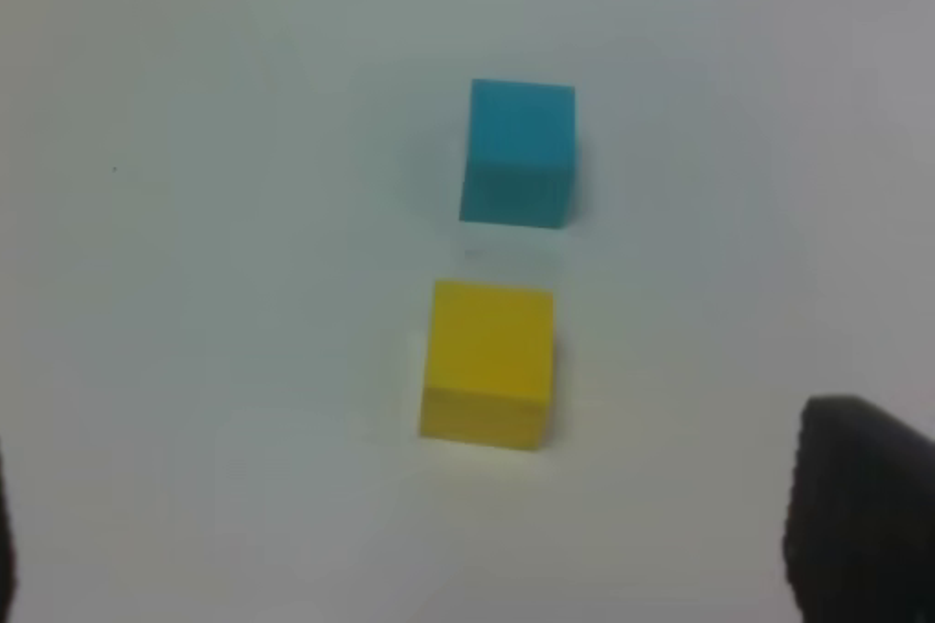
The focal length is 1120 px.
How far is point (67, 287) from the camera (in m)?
0.41
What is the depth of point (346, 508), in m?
0.36
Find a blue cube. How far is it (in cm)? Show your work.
Location: (517, 155)
Edges: (516, 225), (528, 83)
Span in the image = √((528 − 516)² + (225 − 83)²) = 143 px
Real span ≈ 5.4 cm
Distance = focal length × real span ÷ span in the image = 1120 × 5.4 ÷ 143 = 42.3 cm
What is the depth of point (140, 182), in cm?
44.1
